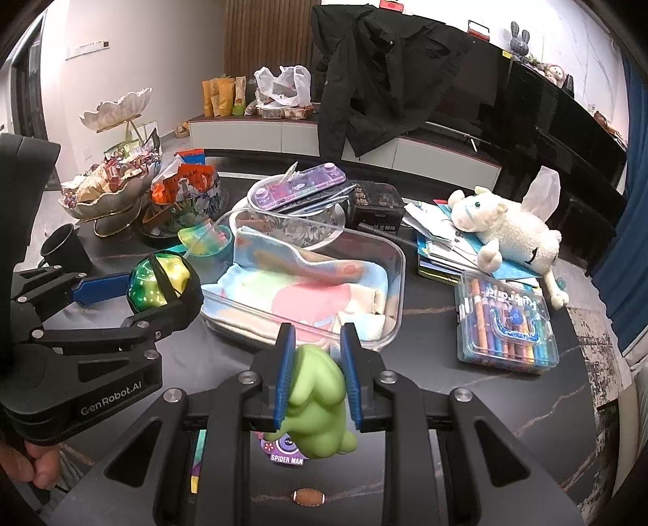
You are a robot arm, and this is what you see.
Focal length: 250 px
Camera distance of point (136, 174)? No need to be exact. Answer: 36 cm
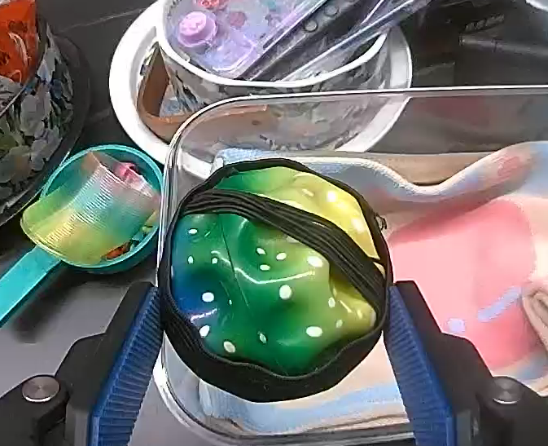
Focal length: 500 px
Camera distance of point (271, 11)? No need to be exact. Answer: 28 cm
